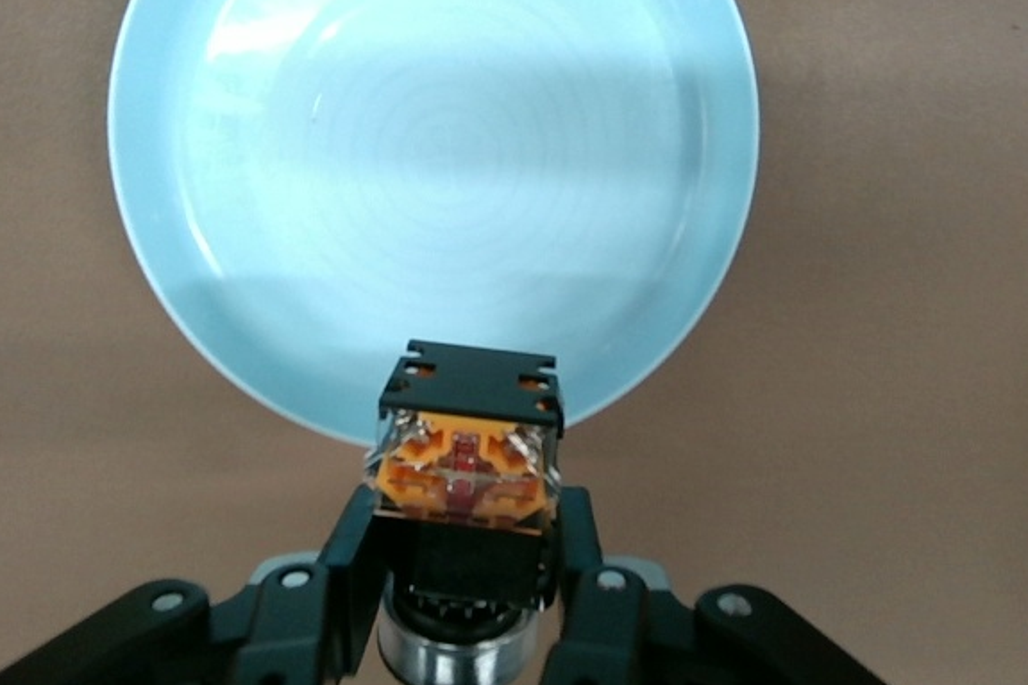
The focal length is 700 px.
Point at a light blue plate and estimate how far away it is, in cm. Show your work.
Location: (433, 99)
Edge pixels: (111, 146), (755, 146)
Apparent size = 755 − 111 = 644 px
Physical size ≈ 18.4 cm
Distance = focal length × physical size ÷ apparent size = 700 × 18.4 ÷ 644 = 20.0 cm
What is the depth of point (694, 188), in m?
0.219
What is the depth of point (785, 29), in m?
0.221
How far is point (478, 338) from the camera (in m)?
0.227
